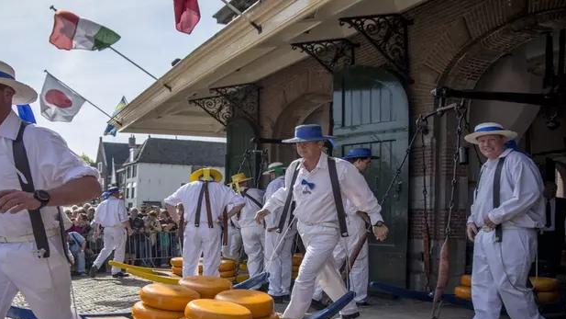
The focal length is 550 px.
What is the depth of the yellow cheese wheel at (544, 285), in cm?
652.0
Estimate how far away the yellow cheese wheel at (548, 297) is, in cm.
654.7
